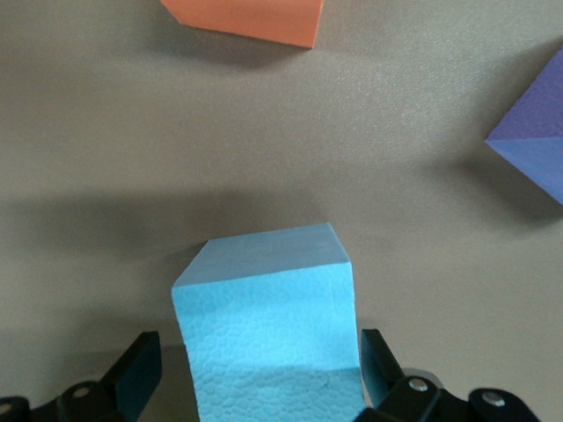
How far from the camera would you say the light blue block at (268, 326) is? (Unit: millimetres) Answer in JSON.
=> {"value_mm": 112}
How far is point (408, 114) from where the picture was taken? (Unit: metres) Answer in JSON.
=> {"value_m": 0.157}
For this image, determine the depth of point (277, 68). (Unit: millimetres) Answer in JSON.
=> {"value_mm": 154}
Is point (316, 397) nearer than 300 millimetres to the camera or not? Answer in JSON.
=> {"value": true}
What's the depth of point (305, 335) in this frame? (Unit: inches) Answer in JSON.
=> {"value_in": 4.4}
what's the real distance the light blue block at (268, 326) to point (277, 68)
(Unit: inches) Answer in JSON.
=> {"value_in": 4.4}
